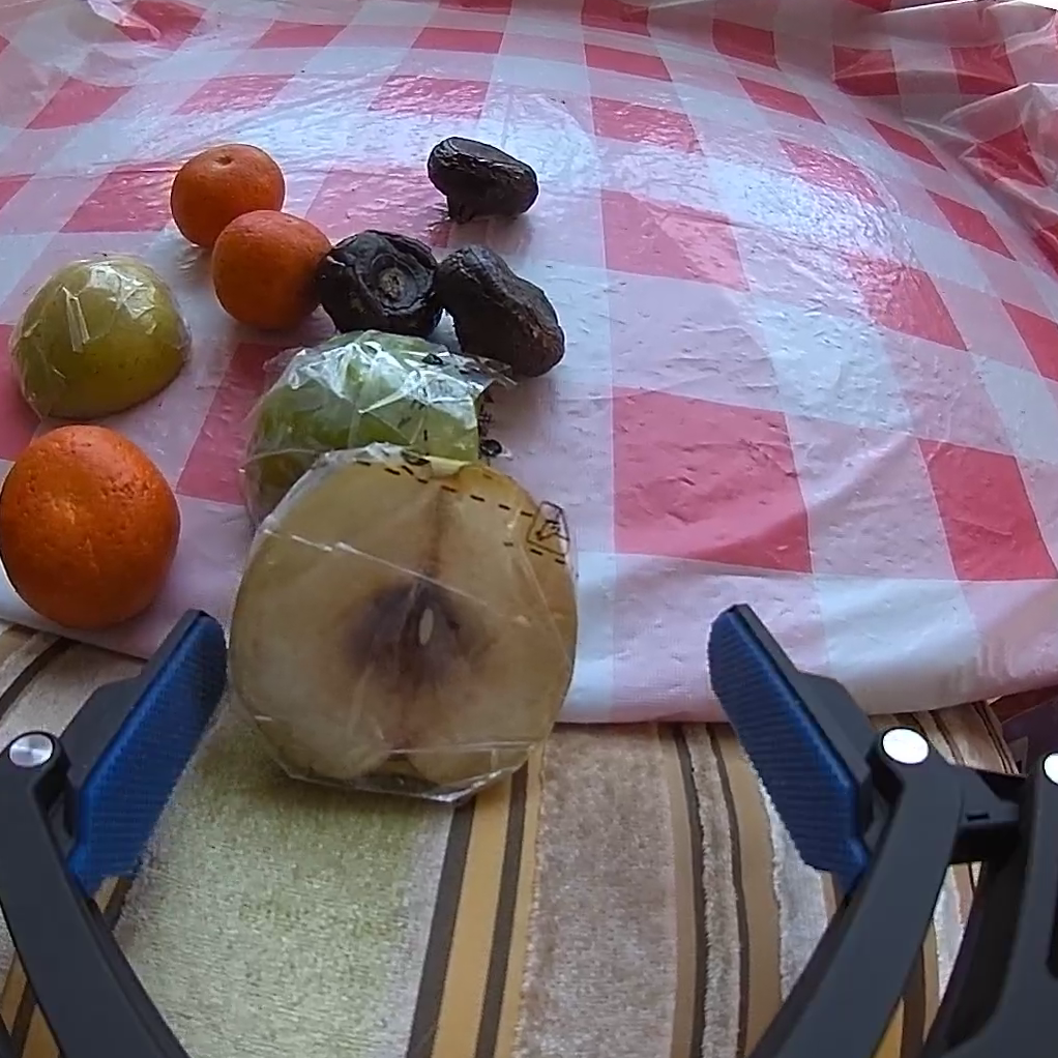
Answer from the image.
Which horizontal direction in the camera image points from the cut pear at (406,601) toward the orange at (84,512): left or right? Left
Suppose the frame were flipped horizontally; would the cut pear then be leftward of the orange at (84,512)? Yes
